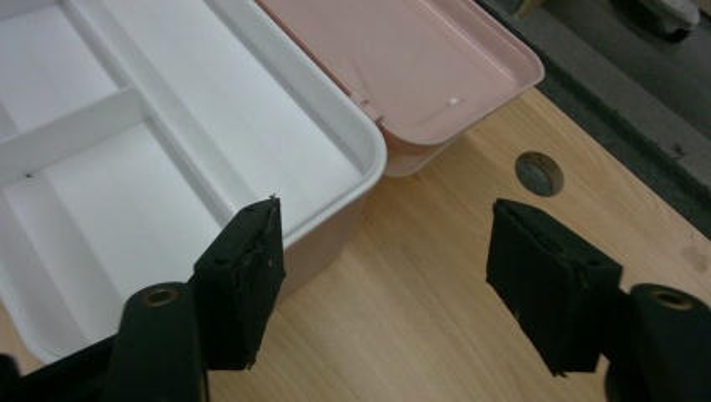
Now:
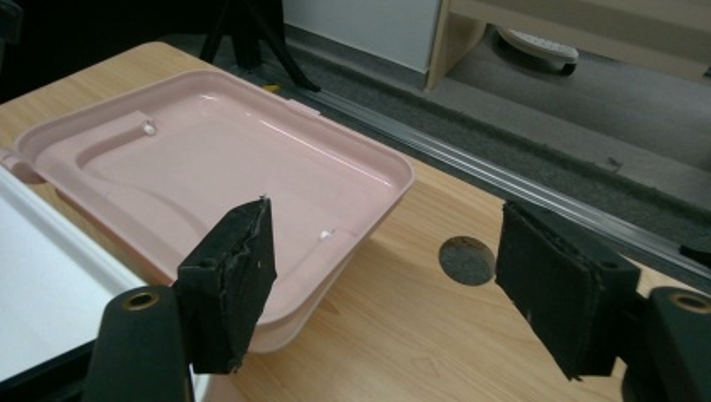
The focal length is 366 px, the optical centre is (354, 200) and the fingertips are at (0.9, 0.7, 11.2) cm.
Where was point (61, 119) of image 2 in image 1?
out of view
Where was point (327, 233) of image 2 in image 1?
[457, 101]
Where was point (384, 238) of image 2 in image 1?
[474, 135]
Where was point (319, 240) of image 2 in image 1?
[447, 105]
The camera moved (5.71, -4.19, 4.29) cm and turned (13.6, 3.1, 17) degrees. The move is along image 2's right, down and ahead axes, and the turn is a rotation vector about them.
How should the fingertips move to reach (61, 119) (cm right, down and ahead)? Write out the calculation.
In image 1: out of view, so can't triangulate
Depth by eye: about 24.1 cm
Right of the camera: about -19.6 cm
Down from the camera: about -5.4 cm
From the fingertips = (right, down, depth) - fingertips = (-19.6, -5.4, 24.1) - (0.9, 0.7, 11.2) = (-20.5, -6.1, 12.9) cm
Would closing now pinch that exact spot? no
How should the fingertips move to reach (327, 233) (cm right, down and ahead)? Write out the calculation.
In image 1: (457, 101)
Lens distortion: small
With the camera's turn undone = (457, 101) rotated by (-13.6, -3.1, -17) degrees = (413, 168)
Shift in x = 413 - 327 = 86 px
Pixels from centre = 413 - 354 = 59 px
Depth = (focal length * move right - pixels from centre * move ahead) / shift = (366 * 5.71 - 59 * 4.29) / 86 = (2089.86 - 253.11) / 86 = 1836.75 / 86 = 21.4 cm
Right of the camera = (x - centre x) * depth / focal length = (327 - 354) * 21.4 / 366 = -1.6 cm
Down from the camera = (y - centre y) * depth / focal length = (233 - 200) * 21.4 / 366 = 1.9 cm
From the fingertips = (right, down, depth) - fingertips = (-1.6, 1.9, 21.4) - (0.9, 0.7, 11.2) = (-2.5, 1.2, 10.2) cm
Would closing now pinch that exact spot? no
